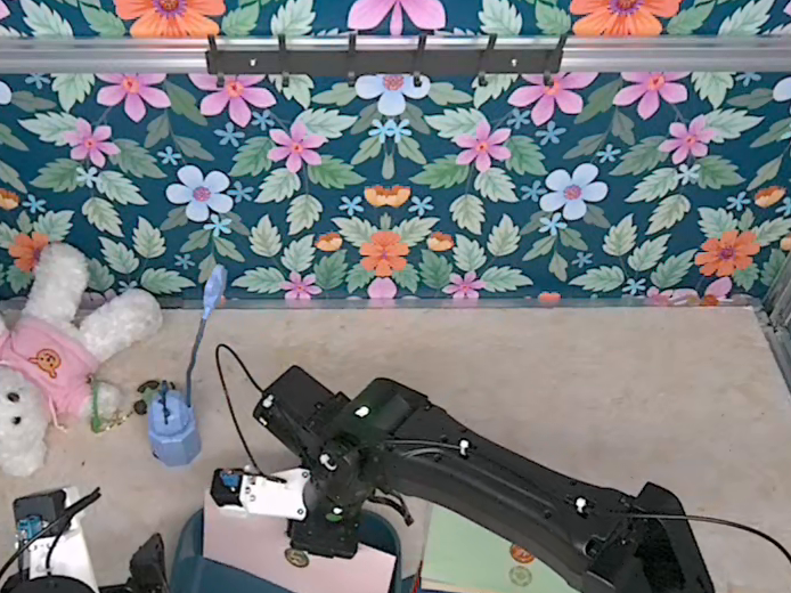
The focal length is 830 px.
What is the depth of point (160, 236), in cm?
117.3
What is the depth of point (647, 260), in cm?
121.2
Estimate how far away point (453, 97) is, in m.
1.01
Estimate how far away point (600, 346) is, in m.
1.19
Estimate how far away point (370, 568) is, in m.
0.86
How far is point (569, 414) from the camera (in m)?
1.09
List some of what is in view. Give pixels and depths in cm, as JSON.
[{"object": "metal hook rail", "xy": [420, 61], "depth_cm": 93.2}, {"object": "white teddy bear pink shirt", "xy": [35, 374], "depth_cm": 104.2}]
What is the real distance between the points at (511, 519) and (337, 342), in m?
0.61
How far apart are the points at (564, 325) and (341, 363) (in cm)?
33.3
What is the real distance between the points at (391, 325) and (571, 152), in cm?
33.5
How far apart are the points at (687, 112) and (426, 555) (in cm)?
62.7
